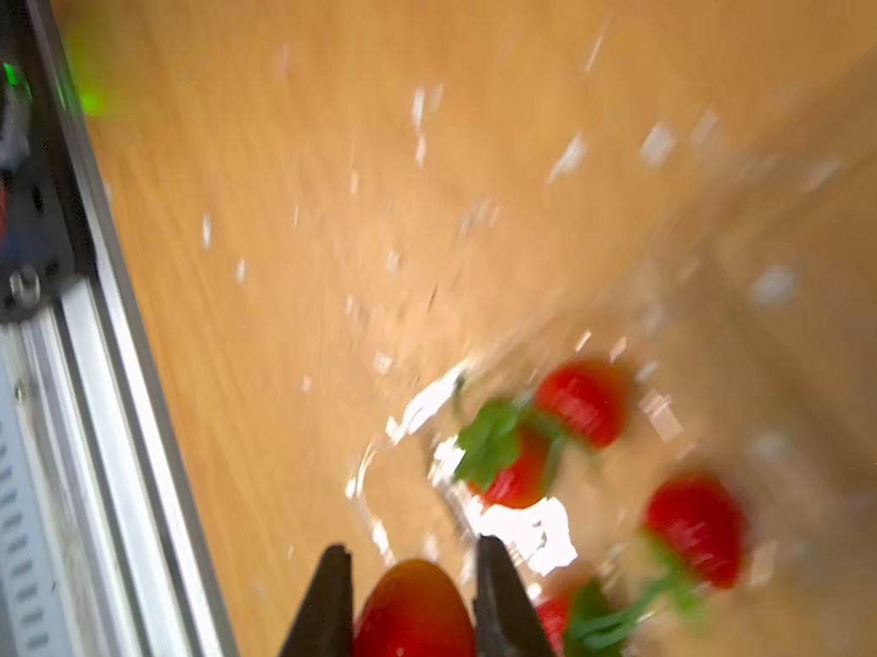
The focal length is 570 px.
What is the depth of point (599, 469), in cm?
17.3
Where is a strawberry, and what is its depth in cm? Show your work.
Position in the image: (582, 396)
Opposite edges: (567, 428), (611, 364)
Apparent size = sqrt((611 - 567)**2 + (428 - 364)**2) = 78 px
Physical size ~ 2.3 cm
Depth = focal length * physical size / apparent size = 570 * 2.3 / 78 = 16.8 cm
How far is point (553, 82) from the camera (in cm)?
18.5
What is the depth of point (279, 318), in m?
0.229
